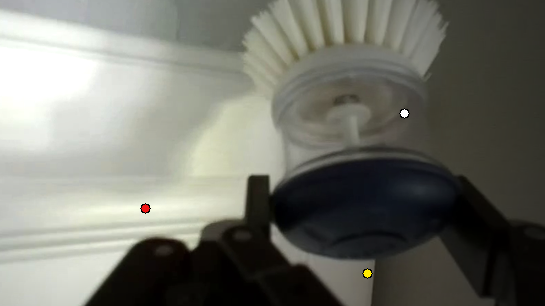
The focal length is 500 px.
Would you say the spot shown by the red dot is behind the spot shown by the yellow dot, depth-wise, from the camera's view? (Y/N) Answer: N
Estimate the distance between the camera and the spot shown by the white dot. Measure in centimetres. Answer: 15.5cm, roughly.
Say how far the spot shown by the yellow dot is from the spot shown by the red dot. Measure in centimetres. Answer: 14.8cm or so.
